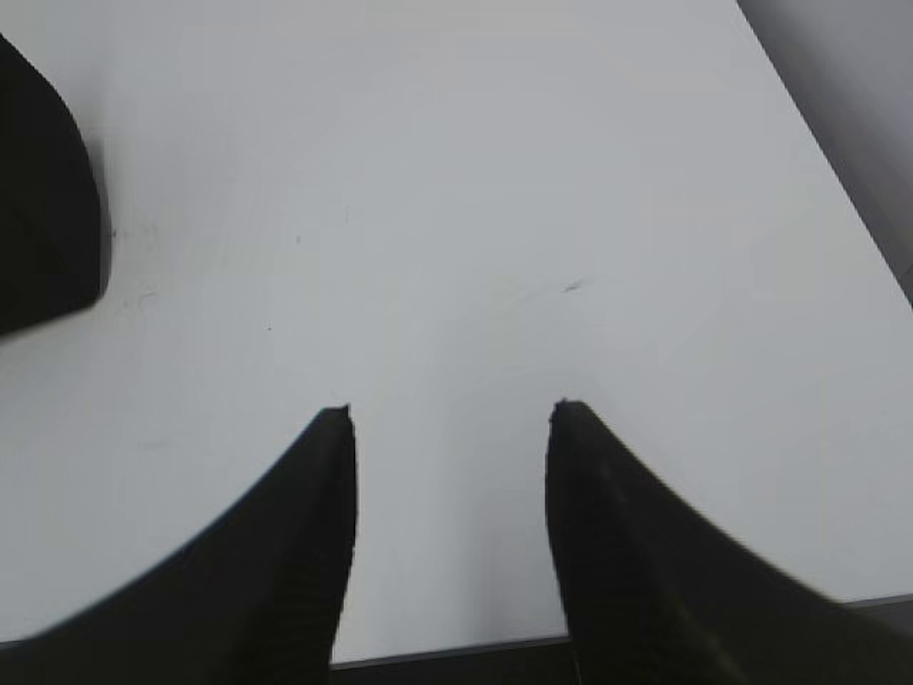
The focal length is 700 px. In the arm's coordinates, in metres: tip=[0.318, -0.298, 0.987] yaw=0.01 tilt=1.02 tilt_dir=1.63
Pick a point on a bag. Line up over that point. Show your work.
Bag: at (43, 200)
Spot straight below the gripper: (484, 651)
Error right in the image ≈ -0.215 m
Error up in the image ≈ 0.208 m
Image right, in the arm's axes = (cos(yaw), sin(yaw)) = (cos(0.01), sin(0.01)) = (1.000, 0.010)
Image up, in the arm's axes = (-sin(yaw), cos(yaw)) = (-0.010, 1.000)
Move = error right × image right + error up × image up = -0.215 × (1.000, 0.010) + 0.208 × (-0.010, 1.000) = (-0.217, 0.206) m
Target = tip + move = (0.318, -0.298) + (-0.217, 0.206) = (0.101, -0.092) m
Distance to move = √((-0.217)² + 0.206²) = 0.299 m
Lined up before the move (within 0.02 m)? 0.299 ≥ 0.02, so no
